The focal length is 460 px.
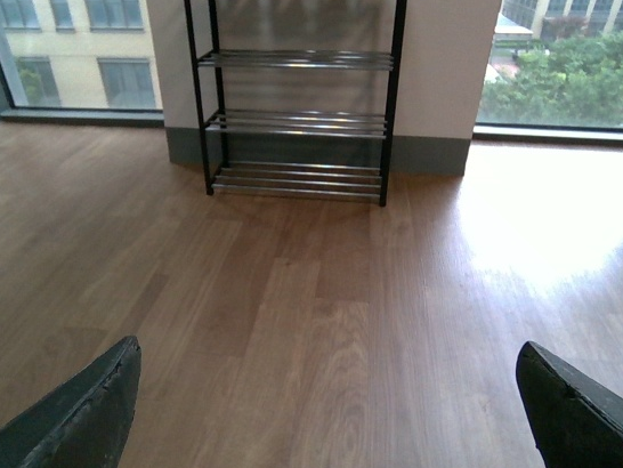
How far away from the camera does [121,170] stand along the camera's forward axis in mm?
1507

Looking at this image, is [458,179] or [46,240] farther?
[458,179]

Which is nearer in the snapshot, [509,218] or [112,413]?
[112,413]

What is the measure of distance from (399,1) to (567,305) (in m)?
0.783

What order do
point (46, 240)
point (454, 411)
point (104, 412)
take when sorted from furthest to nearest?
point (46, 240) > point (454, 411) > point (104, 412)

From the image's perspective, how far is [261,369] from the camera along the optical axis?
0.798m

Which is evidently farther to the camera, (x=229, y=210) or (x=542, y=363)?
(x=229, y=210)

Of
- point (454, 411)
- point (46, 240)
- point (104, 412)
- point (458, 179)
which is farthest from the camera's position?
point (458, 179)

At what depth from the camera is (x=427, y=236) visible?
118.5cm

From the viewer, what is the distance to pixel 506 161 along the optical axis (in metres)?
1.599

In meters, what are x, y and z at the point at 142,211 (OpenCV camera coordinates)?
(-0.480, -0.063, 1.268)

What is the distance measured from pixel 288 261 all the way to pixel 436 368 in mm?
424

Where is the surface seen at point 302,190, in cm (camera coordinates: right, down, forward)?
(-2.7, -13.0, 136.4)

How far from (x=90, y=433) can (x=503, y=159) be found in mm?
1723

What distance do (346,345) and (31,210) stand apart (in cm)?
100.1

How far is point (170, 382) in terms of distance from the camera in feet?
2.518

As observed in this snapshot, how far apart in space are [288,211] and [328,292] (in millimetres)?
368

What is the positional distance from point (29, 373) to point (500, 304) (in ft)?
3.033

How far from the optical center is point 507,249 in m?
1.142

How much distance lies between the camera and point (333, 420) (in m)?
0.708

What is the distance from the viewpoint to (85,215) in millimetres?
1250

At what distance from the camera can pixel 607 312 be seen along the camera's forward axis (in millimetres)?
941

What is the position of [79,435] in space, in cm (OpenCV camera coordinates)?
(-3.8, 3.3, 7.1)
